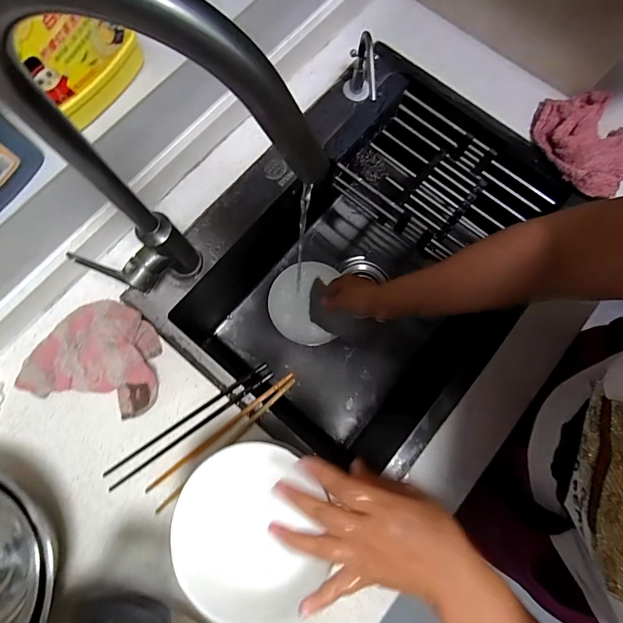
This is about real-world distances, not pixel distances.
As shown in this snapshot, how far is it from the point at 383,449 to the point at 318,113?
0.566m

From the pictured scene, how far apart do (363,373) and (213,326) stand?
0.948 feet

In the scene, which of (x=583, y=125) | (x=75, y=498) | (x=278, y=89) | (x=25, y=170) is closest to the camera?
(x=278, y=89)

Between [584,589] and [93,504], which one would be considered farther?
[93,504]

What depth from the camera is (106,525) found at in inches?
17.68

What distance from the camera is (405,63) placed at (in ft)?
1.941

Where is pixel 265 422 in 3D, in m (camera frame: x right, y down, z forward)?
(-0.059, 0.142, 0.485)

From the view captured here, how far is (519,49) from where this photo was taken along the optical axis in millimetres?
552

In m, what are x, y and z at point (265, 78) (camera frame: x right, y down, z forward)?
(-0.022, -0.110, 0.174)

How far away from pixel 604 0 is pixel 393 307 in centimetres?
43.1

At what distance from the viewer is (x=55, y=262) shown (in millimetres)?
481

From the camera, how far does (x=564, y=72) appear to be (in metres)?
0.536

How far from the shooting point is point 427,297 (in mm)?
449

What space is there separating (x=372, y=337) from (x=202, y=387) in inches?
13.42

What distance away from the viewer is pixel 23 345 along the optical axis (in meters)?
0.496

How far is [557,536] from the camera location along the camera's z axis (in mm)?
392

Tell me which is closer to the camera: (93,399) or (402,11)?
(93,399)

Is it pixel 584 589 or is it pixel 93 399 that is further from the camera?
pixel 93 399

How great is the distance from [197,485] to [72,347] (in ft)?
0.857

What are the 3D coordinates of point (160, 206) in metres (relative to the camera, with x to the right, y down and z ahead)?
(-0.218, -0.152, 0.534)

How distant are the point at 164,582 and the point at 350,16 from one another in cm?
80.2

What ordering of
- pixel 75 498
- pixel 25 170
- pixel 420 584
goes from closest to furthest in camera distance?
1. pixel 420 584
2. pixel 25 170
3. pixel 75 498

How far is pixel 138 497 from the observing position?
1.507 ft
